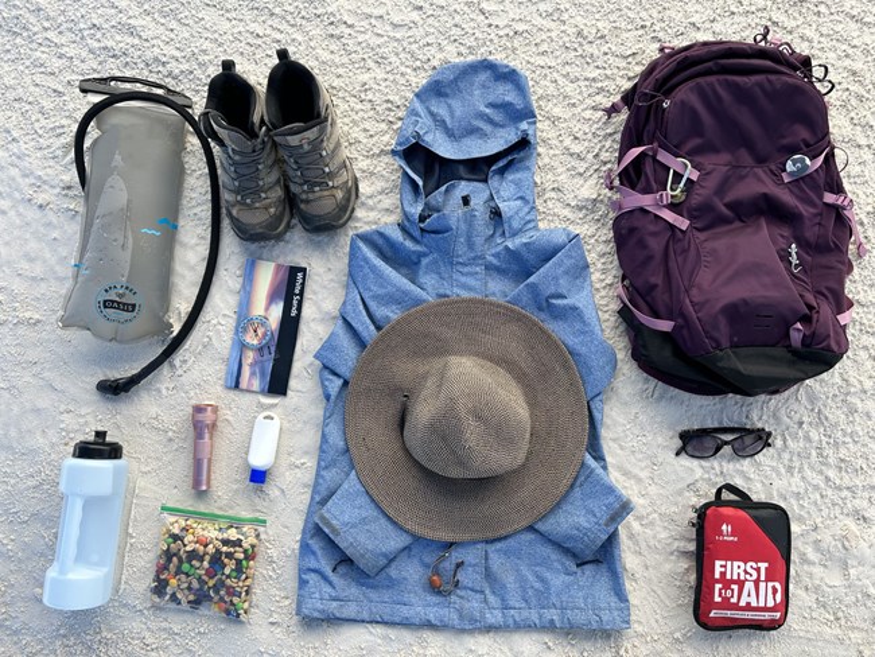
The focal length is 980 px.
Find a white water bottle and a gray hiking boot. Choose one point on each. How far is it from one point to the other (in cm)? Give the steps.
White water bottle: pixel (88, 525), depth ≈ 153.4 cm
Gray hiking boot: pixel (310, 147), depth ≈ 144.8 cm
Gap in the image plane ≈ 67.7 cm
Depth gap = 153.4 - 144.8 = 8.6 cm
Total distance = √(gap in the image plane² + depth gap²) = √(67.7² + 8.6²) = 68.2 cm
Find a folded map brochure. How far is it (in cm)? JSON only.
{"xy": [265, 327], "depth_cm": 158.2}
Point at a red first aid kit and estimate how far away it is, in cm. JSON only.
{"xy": [742, 563], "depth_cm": 149.0}
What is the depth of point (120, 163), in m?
1.546
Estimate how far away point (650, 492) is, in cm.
155.7
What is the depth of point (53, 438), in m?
1.590
